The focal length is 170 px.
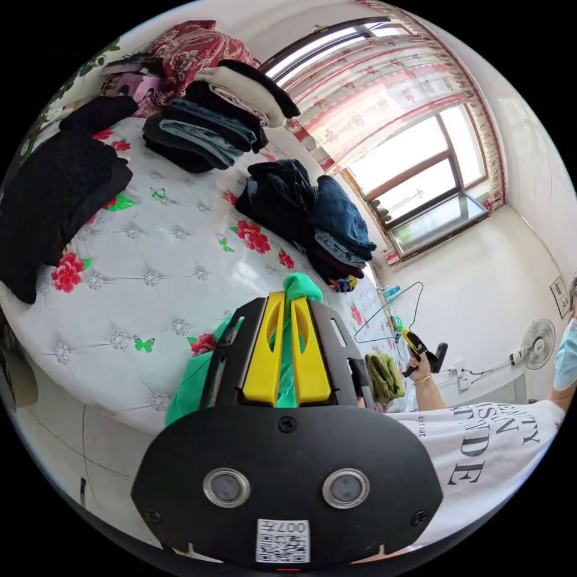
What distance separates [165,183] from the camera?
43.7 centimetres

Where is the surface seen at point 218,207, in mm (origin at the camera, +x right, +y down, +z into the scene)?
(-294, -357, 607)

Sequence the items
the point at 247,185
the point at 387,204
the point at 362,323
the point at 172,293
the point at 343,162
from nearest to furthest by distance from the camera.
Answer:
1. the point at 172,293
2. the point at 247,185
3. the point at 362,323
4. the point at 343,162
5. the point at 387,204

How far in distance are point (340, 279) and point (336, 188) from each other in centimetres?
51.5

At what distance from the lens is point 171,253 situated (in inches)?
15.53

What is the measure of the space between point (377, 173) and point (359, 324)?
2266mm

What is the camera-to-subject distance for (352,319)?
1100 mm

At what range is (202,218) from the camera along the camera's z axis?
1.720ft

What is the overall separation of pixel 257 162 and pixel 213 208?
0.876 m

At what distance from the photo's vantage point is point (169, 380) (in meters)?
0.271

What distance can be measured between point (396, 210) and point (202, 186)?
9.695 feet

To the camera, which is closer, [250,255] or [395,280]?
[250,255]

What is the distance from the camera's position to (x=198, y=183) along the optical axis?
56.5 cm

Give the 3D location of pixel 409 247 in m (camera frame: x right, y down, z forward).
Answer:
(2.073, -0.808, 2.441)

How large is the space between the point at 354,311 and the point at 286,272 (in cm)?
70.6

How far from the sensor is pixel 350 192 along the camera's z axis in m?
2.009

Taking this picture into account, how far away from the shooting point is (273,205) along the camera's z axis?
69.9 centimetres

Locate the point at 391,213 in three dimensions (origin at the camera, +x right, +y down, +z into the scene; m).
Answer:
(1.731, -1.378, 2.390)

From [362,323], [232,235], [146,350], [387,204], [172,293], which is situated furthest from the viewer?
[387,204]

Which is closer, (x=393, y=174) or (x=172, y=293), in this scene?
(x=172, y=293)

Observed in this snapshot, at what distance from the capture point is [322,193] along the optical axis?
2.368 feet

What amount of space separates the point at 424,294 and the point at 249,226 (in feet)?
8.751

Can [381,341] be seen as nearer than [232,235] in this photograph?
No
